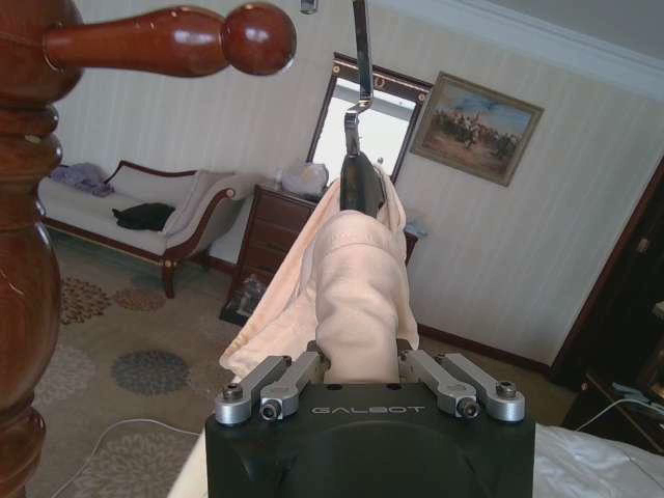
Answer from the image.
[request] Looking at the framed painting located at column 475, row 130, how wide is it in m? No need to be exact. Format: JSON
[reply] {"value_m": 0.8}
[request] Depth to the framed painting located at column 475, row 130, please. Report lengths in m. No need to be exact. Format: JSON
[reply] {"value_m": 3.1}
